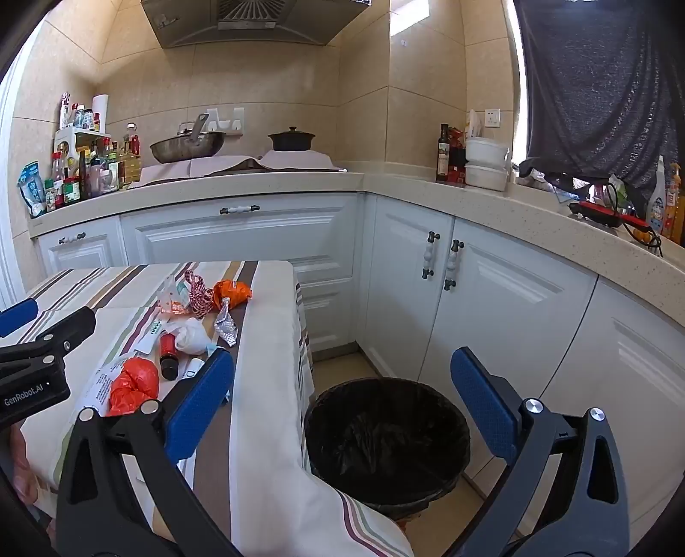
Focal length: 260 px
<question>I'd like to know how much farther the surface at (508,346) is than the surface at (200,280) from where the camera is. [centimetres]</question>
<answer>7.2 cm</answer>
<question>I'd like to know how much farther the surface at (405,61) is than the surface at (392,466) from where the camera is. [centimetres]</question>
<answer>38.0 cm</answer>
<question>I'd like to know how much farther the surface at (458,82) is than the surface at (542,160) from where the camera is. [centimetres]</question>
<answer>22.2 cm</answer>
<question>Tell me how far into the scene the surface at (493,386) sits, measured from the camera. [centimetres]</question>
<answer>7.4 cm</answer>
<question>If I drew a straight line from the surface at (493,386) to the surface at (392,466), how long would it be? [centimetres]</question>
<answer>45.3 cm</answer>
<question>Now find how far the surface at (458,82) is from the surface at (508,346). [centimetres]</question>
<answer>115.1 cm</answer>
